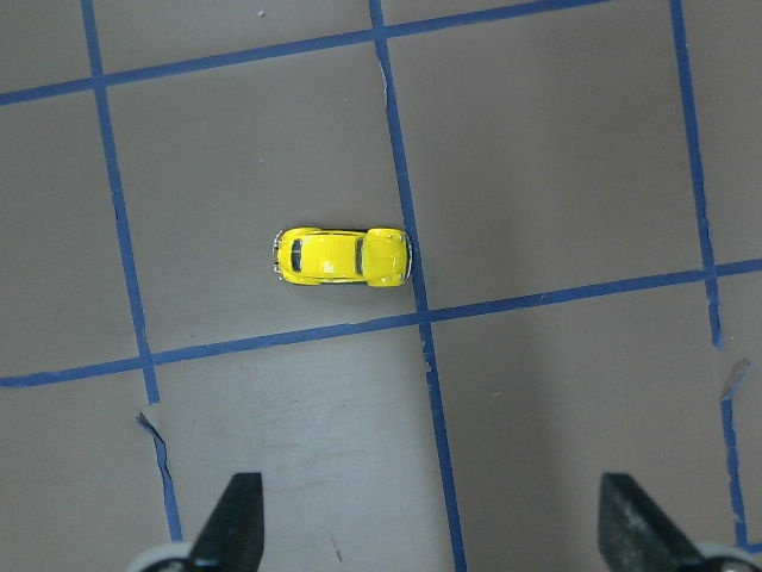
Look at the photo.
> side-to-side offset of the car from fingertips
Reply in plain English.
My estimate is 7.0 cm to the left.
> Distance from the jaw tips to the car along the approach axis? Reply in plain English.
27.7 cm more.
